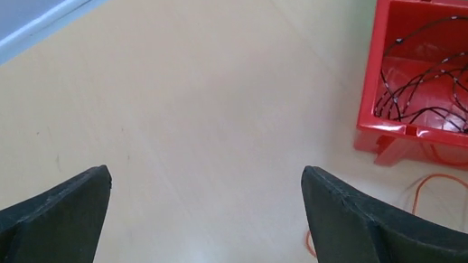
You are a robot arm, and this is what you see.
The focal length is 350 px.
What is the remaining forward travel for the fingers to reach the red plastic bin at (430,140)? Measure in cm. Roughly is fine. About 6 cm, forward only.
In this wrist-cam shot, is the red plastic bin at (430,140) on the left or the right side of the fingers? The answer is right.
